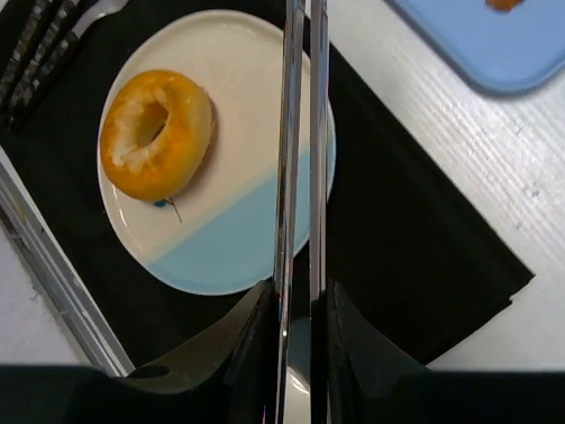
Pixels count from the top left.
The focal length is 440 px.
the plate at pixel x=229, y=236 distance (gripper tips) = 0.193 m
